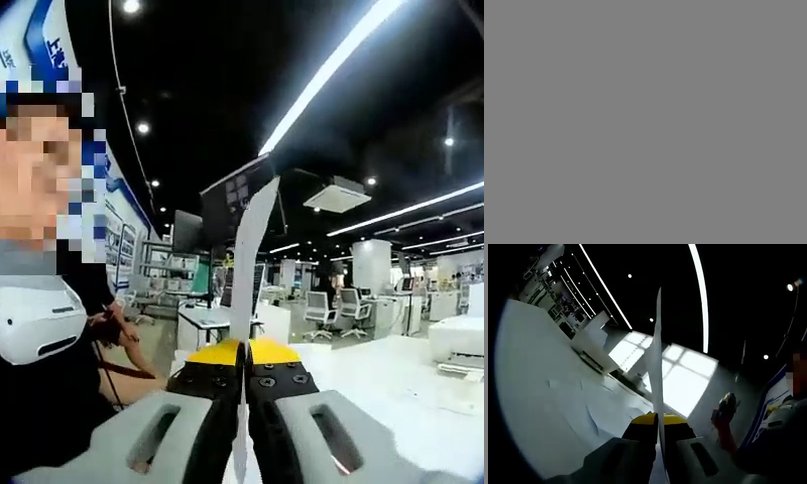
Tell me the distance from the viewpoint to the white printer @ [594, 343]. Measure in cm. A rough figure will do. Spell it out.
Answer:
sixty-one centimetres
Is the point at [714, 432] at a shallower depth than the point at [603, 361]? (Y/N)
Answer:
N
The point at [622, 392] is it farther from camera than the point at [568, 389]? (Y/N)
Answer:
Y
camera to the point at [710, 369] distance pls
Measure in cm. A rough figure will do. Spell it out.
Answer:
two hundred sixty-five centimetres
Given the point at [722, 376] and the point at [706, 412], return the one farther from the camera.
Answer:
the point at [722, 376]
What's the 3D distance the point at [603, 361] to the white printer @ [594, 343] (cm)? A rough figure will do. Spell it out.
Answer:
nineteen centimetres
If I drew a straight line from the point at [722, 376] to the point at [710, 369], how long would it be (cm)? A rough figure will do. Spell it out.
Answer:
forty centimetres
